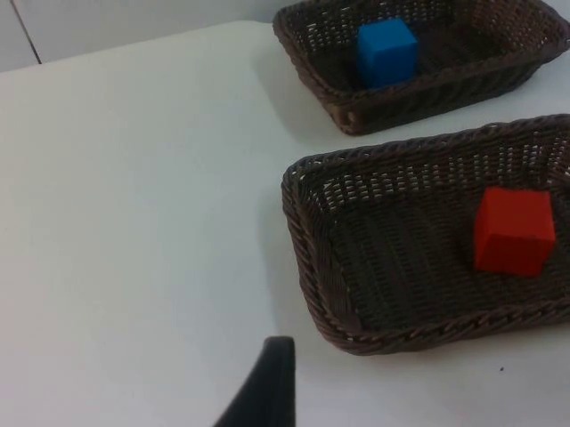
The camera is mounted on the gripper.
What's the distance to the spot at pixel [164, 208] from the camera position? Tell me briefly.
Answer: The spot at pixel [164, 208] lies at roughly 53.3 cm from the camera.
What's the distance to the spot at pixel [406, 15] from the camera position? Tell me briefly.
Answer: The spot at pixel [406, 15] lies at roughly 66.7 cm from the camera.
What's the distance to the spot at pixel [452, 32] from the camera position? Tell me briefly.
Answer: The spot at pixel [452, 32] lies at roughly 67.5 cm from the camera.
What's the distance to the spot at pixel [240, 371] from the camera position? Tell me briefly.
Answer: The spot at pixel [240, 371] lies at roughly 42.0 cm from the camera.
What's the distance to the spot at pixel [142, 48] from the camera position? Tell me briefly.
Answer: The spot at pixel [142, 48] lies at roughly 71.7 cm from the camera.
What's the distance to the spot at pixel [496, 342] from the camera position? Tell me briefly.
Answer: The spot at pixel [496, 342] lies at roughly 42.5 cm from the camera.
